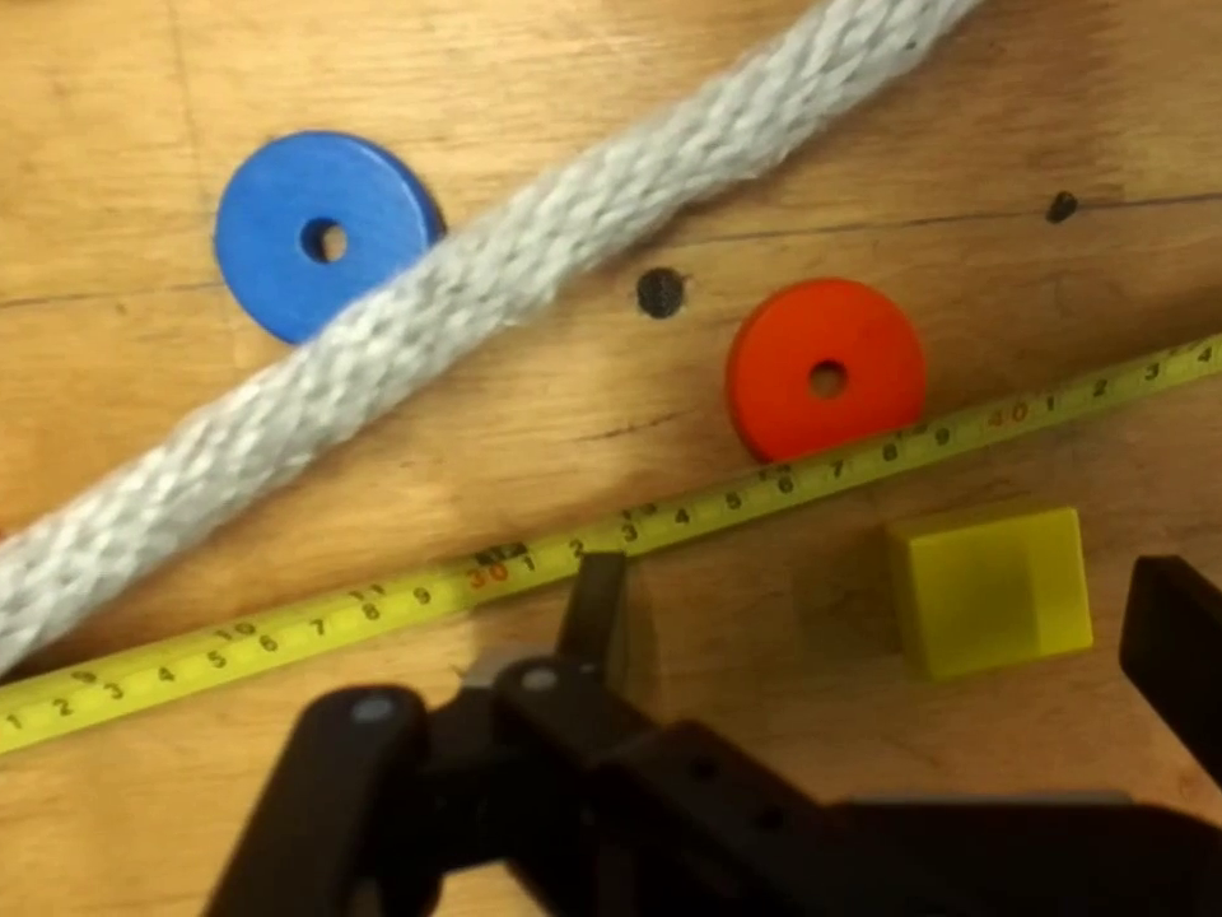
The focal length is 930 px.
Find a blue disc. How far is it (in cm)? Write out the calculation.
Location: (287, 192)
Opposite edges: (227, 285), (398, 160)
Size in the image = sqrt((398 - 227)**2 + (285 - 160)**2) = 212 px
Physical size ~ 3.7 cm
Distance from the camera = focal length * physical size / size in the image = 930 * 3.7 / 212 = 16.2 cm
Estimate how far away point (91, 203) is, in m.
0.167
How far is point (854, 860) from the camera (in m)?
0.077
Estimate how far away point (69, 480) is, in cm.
17.5
